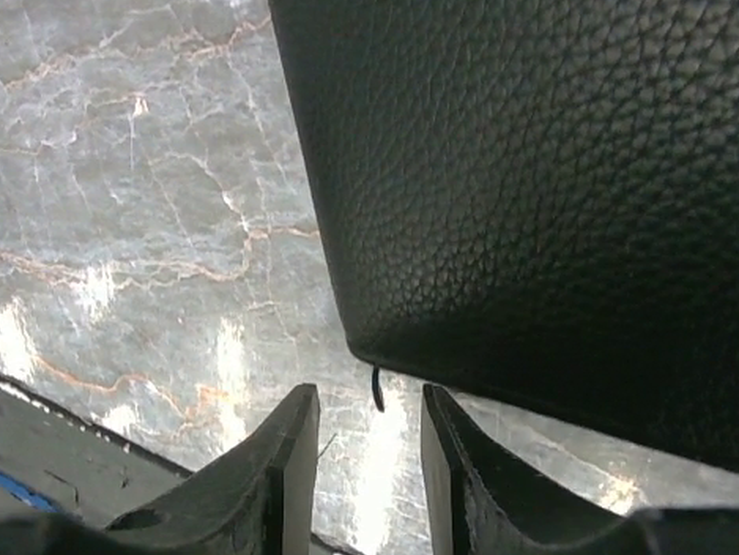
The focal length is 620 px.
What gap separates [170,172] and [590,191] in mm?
113

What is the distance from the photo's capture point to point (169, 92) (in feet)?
0.508

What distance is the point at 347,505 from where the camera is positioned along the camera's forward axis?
0.606 ft

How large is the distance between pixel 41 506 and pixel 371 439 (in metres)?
0.188

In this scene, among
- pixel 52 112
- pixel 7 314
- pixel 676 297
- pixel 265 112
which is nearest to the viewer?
pixel 676 297

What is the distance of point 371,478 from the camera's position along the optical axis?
0.176 m

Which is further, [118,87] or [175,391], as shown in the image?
[175,391]

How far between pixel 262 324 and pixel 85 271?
0.067 metres

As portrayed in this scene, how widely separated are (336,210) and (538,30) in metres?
0.051

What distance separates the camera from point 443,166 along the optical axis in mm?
105

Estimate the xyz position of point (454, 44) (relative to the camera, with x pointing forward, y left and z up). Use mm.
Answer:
(97, -13, 36)

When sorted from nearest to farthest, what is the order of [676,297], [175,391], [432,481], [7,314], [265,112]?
[676,297]
[432,481]
[265,112]
[175,391]
[7,314]

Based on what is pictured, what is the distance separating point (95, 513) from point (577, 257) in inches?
9.41

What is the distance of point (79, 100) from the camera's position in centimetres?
16.9

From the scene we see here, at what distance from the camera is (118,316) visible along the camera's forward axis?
0.198m

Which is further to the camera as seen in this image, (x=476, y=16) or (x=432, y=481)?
(x=432, y=481)

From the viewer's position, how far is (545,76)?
0.091 m

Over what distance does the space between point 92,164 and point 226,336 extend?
0.201 feet

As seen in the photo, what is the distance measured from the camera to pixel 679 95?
82 mm

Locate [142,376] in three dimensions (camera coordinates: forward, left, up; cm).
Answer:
(20.5, 7.6, -3.3)

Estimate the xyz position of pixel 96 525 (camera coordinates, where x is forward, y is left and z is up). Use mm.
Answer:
(258, 117, -106)

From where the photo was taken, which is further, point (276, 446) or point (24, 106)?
point (24, 106)

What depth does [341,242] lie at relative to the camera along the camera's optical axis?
5.01 inches
